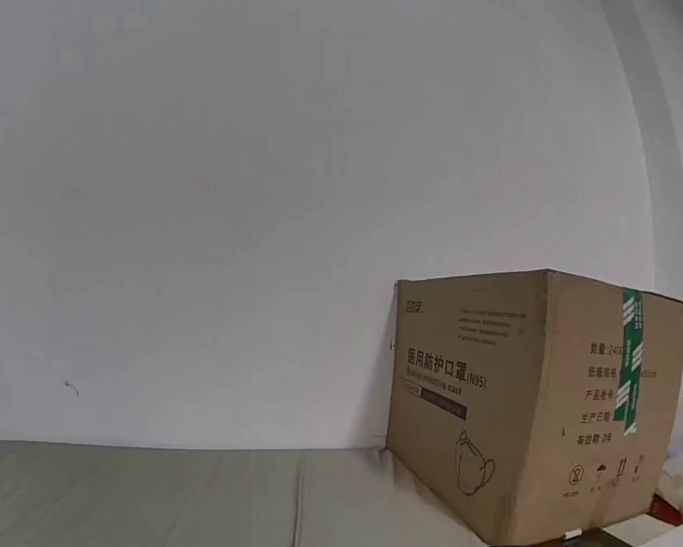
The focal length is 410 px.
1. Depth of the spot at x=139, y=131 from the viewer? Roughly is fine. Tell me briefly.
Estimated at 103 cm.
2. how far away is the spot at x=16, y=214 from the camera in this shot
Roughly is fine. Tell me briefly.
Its depth is about 90 cm.
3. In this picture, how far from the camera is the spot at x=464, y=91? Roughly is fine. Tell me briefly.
Estimated at 135 cm.
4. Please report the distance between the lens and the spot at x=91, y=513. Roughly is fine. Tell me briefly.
It's about 55 cm away.
